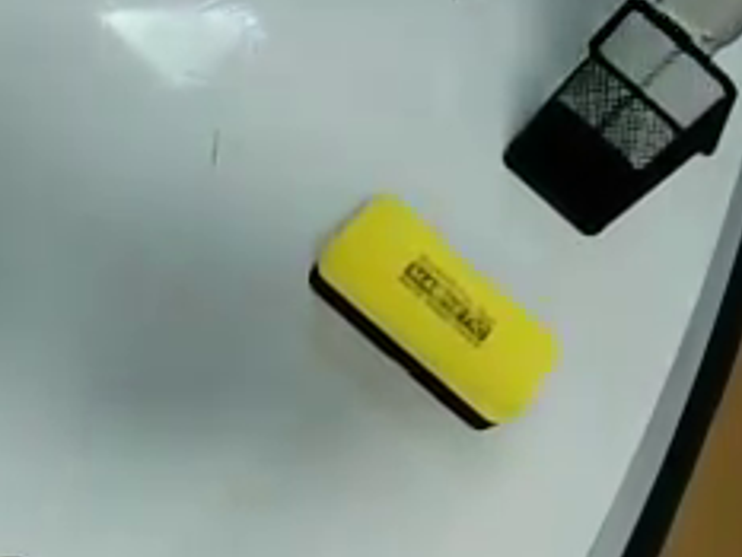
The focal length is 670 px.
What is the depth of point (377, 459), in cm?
27.6
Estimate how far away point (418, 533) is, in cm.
26.9
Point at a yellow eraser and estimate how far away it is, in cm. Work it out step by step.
Position in the image: (386, 272)
Edges: (342, 232), (529, 396)
Size in pixels = √((529 - 342)² + (396 - 232)²) = 249 px
Actual size ≈ 10.8 cm
Distance = focal length × actual size / size in pixels = 670 × 10.8 / 249 = 29.1 cm
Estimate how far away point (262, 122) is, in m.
0.324
